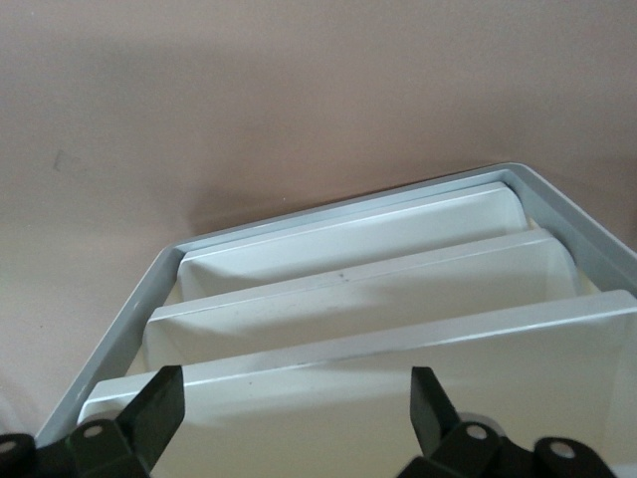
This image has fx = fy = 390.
[request] Pixel x=231, y=115 — depth? [mm] Number only.
[reply] 269
[request] Give the depth of pixel x=69, y=171 relative to the camera. [mm] Number only.
[reply] 301
[request] How far does pixel x=582, y=406 lie from the point of view of this shot? [mm] Number only.
[reply] 169
[request] Let me know the depth of pixel x=454, y=18. [mm] Number only.
[reply] 229
